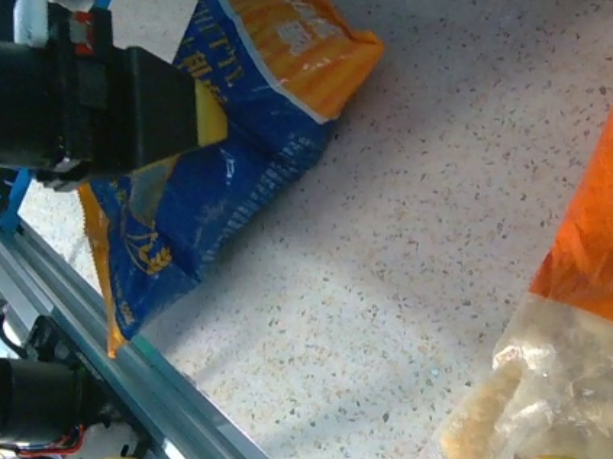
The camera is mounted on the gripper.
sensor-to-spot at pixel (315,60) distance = 30.5 centimetres.
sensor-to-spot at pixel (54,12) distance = 25.8 centimetres.
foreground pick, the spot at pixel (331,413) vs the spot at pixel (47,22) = The spot at pixel (47,22).
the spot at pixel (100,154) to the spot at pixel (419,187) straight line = 16.6 centimetres.
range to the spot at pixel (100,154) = 27.5 centimetres.
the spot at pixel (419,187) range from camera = 31.6 centimetres.
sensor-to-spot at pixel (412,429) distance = 27.7 centimetres.
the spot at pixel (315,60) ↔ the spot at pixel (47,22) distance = 12.7 centimetres.
